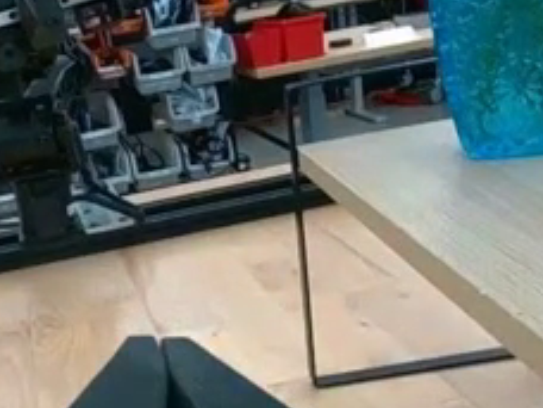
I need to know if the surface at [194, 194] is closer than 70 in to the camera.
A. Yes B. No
A.
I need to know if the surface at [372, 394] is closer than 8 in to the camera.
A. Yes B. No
B.
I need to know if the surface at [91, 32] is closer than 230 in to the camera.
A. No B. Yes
B.
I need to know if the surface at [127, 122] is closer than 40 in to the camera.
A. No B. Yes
A.
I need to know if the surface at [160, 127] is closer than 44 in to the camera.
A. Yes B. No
B.
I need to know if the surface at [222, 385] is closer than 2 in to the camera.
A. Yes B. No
B.
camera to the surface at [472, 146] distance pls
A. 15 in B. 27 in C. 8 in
A.
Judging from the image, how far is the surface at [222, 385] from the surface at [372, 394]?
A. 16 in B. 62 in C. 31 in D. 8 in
A.
